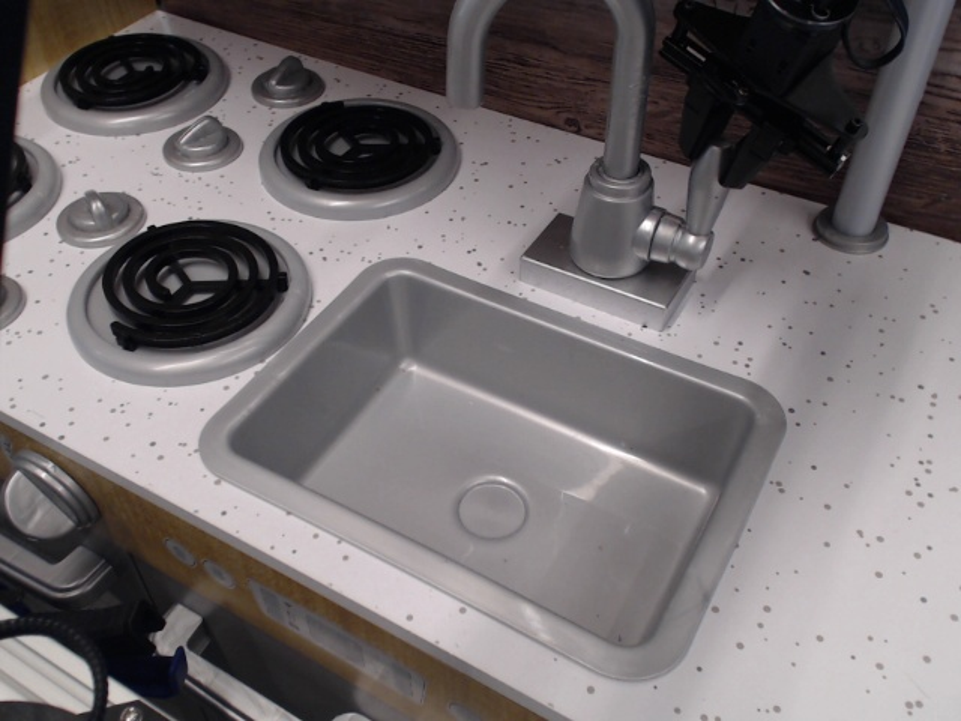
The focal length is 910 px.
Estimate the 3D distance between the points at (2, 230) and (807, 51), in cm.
33.3
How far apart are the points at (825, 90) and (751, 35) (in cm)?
4.5
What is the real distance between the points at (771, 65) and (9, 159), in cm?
33.7
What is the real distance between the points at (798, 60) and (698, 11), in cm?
6.1
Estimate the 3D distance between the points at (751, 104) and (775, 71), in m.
0.031
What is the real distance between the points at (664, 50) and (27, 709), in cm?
37.6
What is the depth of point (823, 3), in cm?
35.4
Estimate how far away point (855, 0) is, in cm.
36.6
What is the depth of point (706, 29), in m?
0.415
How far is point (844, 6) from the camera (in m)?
0.364
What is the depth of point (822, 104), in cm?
40.1
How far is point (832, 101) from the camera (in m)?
0.402
